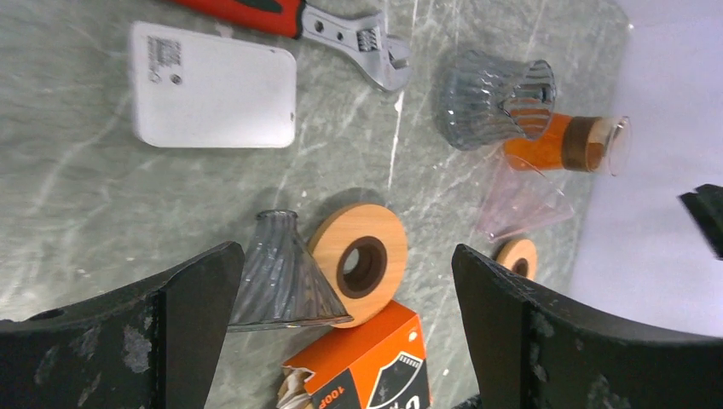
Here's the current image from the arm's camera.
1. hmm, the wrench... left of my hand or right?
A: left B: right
A
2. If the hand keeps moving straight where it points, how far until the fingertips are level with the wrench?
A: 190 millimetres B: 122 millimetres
A
